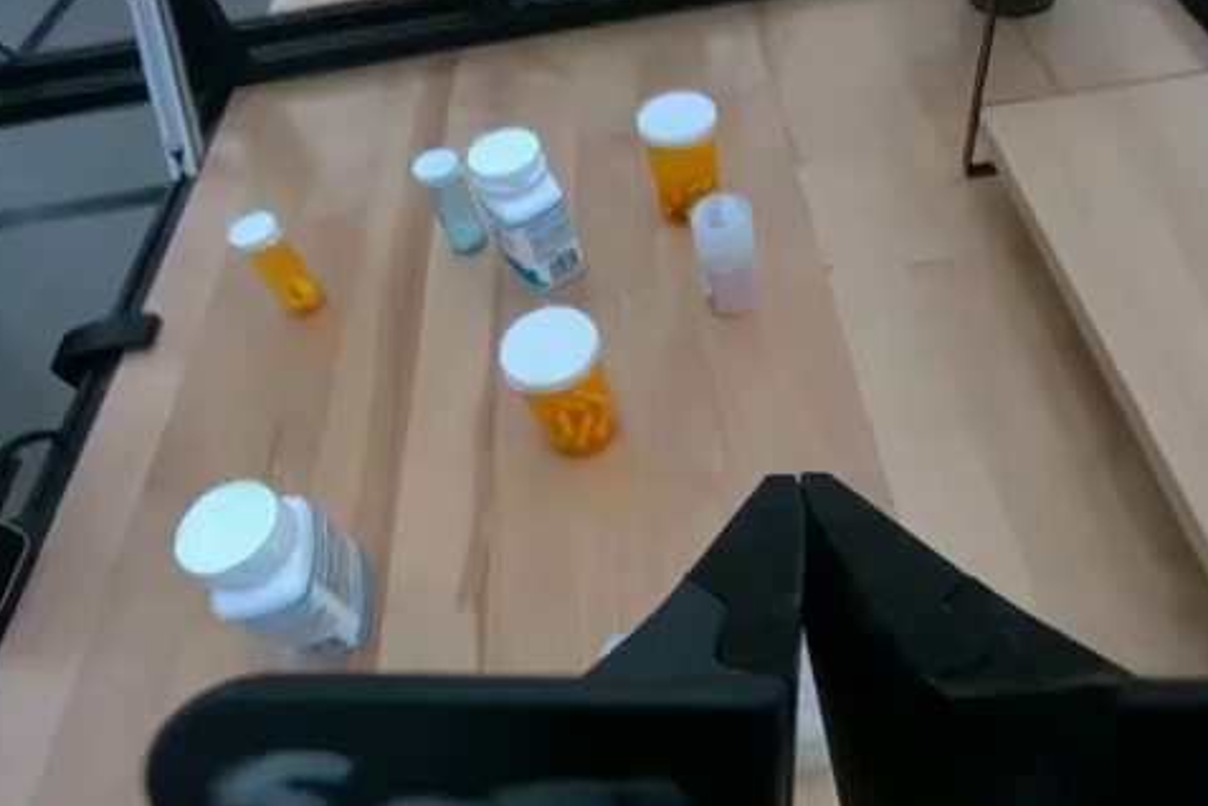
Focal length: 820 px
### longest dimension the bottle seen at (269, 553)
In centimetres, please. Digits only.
9

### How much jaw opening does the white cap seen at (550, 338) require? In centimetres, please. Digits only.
4

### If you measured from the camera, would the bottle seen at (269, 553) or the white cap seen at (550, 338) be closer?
bottle

